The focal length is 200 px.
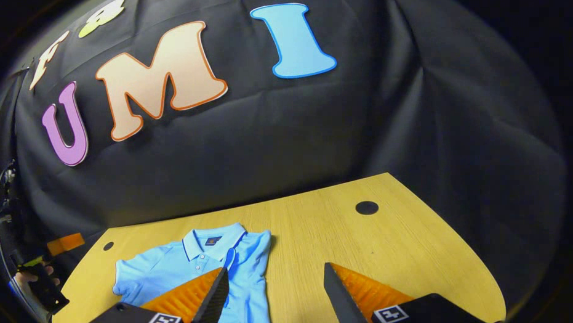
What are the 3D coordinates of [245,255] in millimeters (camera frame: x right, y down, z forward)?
(-78, 206, 337)

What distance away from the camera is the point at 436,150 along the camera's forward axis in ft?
1.981

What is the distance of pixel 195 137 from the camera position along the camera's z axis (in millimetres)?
465

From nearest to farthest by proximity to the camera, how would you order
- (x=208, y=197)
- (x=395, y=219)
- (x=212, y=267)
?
(x=212, y=267)
(x=395, y=219)
(x=208, y=197)

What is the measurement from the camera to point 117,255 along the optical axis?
371 millimetres

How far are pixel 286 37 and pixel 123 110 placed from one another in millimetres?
482

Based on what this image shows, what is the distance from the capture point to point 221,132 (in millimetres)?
474

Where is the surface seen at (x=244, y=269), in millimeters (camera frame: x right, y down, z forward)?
(-76, 224, 306)

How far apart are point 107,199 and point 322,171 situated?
690 mm

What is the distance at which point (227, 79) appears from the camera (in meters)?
0.435

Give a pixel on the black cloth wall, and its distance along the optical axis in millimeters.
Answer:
(248, 143), 495 millimeters

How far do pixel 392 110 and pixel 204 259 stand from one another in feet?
2.289

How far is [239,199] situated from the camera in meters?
0.546

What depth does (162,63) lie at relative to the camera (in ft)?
1.239

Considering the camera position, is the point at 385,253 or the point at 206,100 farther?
the point at 206,100

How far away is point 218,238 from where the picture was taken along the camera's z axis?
1.402ft

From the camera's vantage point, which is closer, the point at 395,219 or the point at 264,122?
the point at 395,219

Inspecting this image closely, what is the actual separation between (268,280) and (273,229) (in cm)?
15.4
